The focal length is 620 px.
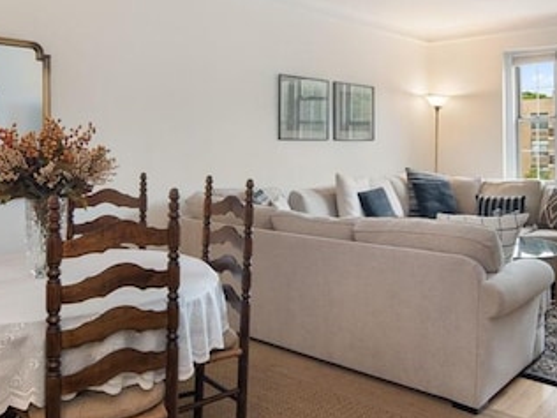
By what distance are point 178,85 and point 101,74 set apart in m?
0.62

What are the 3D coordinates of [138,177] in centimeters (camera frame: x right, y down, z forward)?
(-94, -21, 431)

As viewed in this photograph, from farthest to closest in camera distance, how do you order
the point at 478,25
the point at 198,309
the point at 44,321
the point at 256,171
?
the point at 478,25
the point at 256,171
the point at 198,309
the point at 44,321

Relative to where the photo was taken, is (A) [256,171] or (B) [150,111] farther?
(A) [256,171]

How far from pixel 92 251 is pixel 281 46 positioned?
4.00 metres

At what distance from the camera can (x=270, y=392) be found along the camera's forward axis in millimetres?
3003

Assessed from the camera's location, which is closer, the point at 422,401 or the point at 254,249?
the point at 422,401

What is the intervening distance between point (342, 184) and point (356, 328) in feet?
7.78

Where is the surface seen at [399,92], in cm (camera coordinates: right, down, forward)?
(133, -127, 686)

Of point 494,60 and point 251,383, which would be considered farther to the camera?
point 494,60

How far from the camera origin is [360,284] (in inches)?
122

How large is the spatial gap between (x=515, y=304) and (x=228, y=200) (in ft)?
4.46

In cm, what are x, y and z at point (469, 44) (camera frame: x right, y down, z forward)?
(216, -184, 701)

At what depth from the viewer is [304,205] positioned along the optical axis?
490cm

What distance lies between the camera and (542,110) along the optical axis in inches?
265

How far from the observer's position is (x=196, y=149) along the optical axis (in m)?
4.68

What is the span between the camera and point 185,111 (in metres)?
4.60

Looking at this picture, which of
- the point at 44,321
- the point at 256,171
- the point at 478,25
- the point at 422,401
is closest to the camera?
the point at 44,321

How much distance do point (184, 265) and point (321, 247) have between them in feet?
3.40

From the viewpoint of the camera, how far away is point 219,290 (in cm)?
226

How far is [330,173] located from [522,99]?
101 inches

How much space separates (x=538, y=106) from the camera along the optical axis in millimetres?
6761

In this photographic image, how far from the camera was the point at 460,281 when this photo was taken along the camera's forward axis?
2724mm
